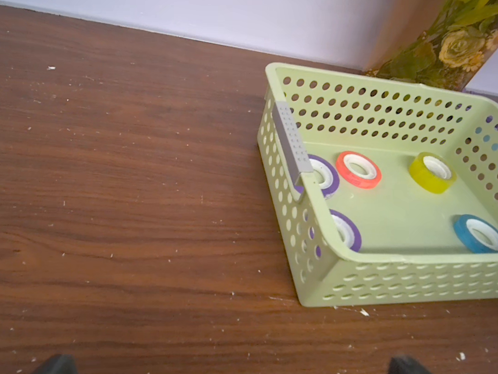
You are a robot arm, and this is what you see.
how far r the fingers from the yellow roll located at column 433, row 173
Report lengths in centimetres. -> My estimate: 36.3 centimetres.
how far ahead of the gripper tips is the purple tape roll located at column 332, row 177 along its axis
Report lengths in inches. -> About 9.3 inches, forward only.
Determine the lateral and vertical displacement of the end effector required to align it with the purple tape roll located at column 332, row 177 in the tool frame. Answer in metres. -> Aligning the claw with the purple tape roll located at column 332, row 177 in the end effector's frame takes 0.106 metres to the right and 0.059 metres down.
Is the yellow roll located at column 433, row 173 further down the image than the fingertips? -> No.
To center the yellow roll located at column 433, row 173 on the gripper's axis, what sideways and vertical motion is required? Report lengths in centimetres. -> The sideways and vertical offset from the gripper's axis to the yellow roll located at column 433, row 173 is 23.6 centimetres to the right and 6.9 centimetres down.
